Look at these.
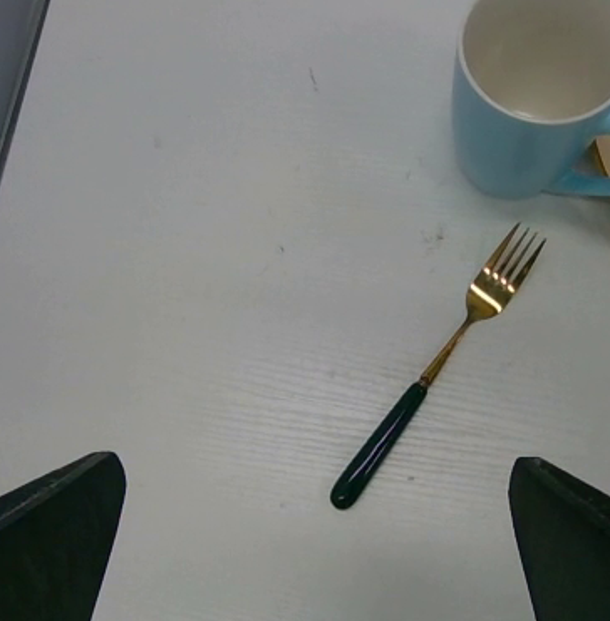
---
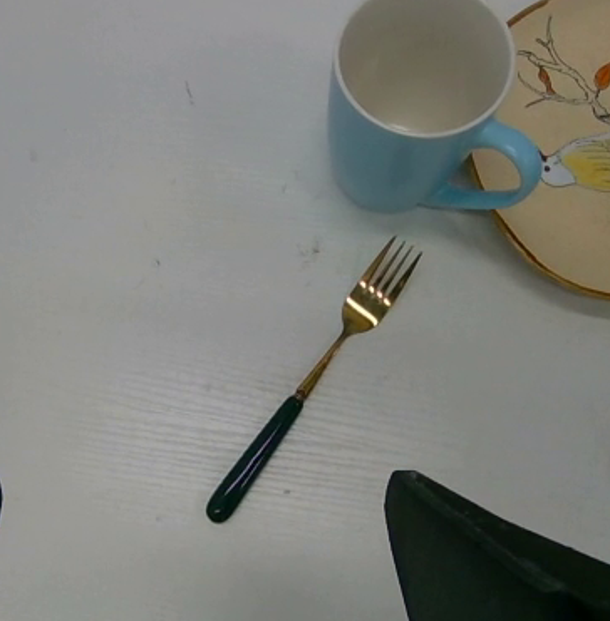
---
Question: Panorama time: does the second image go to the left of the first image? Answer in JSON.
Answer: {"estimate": "no"}

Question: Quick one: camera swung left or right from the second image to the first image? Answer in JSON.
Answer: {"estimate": "left"}

